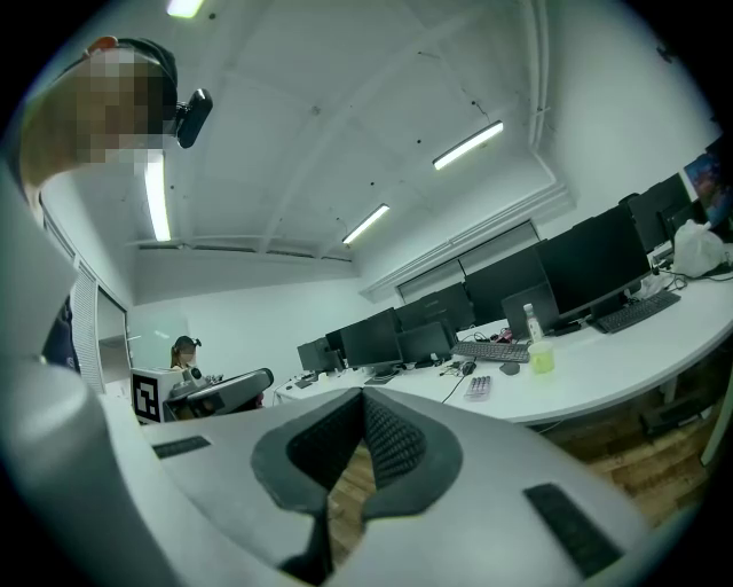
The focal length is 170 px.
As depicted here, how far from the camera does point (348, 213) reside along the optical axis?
345.3 cm

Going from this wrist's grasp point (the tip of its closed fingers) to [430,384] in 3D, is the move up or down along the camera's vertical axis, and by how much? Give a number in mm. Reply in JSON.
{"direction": "down", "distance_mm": 389}

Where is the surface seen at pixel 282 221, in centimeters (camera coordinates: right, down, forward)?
(-162.4, -148.2, 302.0)

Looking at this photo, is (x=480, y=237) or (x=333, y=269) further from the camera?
(x=333, y=269)

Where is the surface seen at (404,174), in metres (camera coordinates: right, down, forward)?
(0.707, -2.240, 2.723)

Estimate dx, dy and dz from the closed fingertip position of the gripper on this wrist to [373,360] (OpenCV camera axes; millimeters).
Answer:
(61, 371, 1029)

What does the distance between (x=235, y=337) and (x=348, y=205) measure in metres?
3.220

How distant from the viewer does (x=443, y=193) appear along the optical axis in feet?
10.390

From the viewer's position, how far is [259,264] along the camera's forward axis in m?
3.325

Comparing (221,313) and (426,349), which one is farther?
(221,313)

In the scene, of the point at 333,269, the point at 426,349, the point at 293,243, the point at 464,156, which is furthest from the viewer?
the point at 333,269

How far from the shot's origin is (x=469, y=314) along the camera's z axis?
3.905 ft

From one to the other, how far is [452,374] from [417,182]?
138.53 inches

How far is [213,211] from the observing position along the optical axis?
2.087 metres

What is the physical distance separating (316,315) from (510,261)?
348.6 centimetres

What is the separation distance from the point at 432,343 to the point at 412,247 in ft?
10.506

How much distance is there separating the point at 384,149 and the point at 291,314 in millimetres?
3384

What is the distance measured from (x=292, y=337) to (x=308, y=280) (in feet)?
4.638

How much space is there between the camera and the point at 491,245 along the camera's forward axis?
10.454 feet

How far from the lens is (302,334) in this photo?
331.6 centimetres

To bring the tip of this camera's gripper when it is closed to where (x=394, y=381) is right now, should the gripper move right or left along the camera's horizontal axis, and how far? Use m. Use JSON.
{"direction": "right", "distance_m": 0.190}

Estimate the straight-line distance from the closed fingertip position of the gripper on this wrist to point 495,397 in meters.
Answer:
0.654

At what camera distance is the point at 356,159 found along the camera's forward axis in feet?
7.457

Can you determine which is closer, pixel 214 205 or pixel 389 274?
pixel 214 205

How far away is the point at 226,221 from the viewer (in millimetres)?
2400

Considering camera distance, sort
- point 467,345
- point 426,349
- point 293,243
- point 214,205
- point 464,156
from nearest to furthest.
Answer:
1. point 467,345
2. point 426,349
3. point 214,205
4. point 464,156
5. point 293,243

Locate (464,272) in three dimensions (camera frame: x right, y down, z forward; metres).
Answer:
(2.269, -0.595, 3.660)
